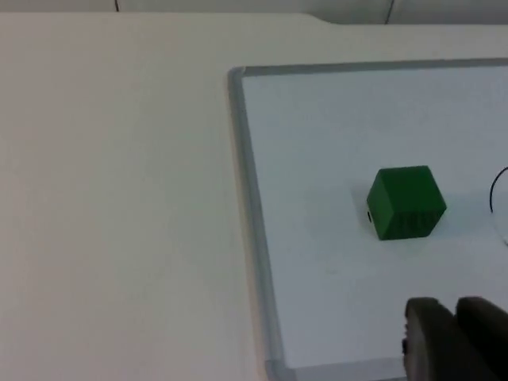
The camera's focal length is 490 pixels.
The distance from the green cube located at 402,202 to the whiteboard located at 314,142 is 5.8 inches.
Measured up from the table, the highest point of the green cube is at 2.3 inches.
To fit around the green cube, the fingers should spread 2.7 inches.
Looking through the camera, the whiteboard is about 21.5 inches away.
